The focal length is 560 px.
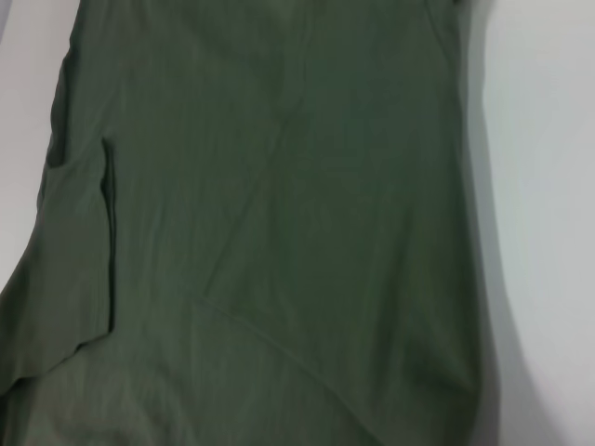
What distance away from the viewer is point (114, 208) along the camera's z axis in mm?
451

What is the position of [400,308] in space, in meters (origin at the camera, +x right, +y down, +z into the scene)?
(0.041, 0.036, 0.240)

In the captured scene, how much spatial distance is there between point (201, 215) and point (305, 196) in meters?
0.094

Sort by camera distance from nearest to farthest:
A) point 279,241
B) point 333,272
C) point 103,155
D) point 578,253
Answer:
point 578,253 → point 333,272 → point 279,241 → point 103,155

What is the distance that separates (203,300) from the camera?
1.106 feet

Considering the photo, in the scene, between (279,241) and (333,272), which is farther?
(279,241)

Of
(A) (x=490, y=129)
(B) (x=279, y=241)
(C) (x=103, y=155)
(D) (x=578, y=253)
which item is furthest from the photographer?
(C) (x=103, y=155)

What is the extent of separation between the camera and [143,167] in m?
0.439

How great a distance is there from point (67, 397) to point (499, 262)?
330 millimetres

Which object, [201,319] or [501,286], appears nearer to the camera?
[501,286]

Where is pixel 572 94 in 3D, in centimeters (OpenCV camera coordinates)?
(10.5, -5.1, 22.2)

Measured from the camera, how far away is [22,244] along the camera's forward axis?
579mm

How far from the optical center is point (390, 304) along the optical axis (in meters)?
0.244

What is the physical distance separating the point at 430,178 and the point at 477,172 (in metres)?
0.020

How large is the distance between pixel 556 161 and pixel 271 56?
0.206 meters

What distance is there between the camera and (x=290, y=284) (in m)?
0.290

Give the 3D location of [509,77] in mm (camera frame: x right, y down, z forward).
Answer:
(88, -63, 243)

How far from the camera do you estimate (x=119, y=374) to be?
37.3cm

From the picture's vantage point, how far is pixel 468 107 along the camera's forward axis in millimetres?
253

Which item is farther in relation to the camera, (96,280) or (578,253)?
(96,280)

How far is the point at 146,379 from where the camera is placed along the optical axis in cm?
35.1

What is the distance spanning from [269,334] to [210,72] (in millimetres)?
215

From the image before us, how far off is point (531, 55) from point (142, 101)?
13.13 inches
